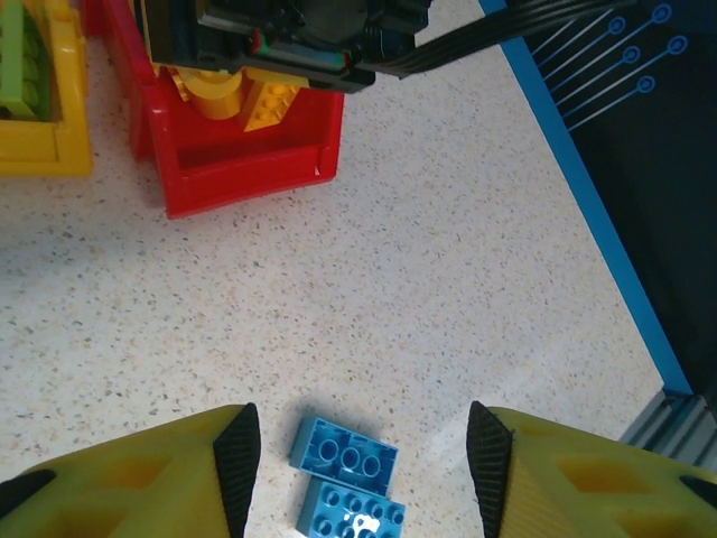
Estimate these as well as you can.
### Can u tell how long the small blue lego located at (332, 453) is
0.067 m

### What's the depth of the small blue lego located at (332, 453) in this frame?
0.271 m

